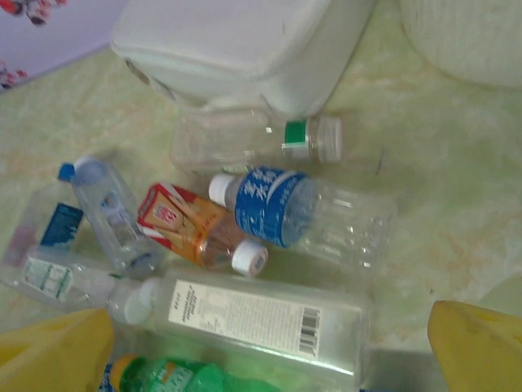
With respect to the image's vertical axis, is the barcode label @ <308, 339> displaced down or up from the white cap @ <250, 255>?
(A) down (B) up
A
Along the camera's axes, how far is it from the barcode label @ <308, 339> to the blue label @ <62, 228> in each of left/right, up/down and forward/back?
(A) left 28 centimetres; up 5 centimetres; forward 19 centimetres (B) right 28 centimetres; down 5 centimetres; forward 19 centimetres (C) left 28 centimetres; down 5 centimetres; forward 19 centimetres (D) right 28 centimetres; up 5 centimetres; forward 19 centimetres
A
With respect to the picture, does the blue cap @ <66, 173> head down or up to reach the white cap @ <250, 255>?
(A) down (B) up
A
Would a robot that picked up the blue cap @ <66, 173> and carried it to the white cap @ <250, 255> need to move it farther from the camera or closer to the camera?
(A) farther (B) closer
B
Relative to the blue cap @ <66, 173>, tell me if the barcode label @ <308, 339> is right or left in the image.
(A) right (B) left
A
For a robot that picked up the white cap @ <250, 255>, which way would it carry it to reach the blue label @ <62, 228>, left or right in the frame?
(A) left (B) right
A
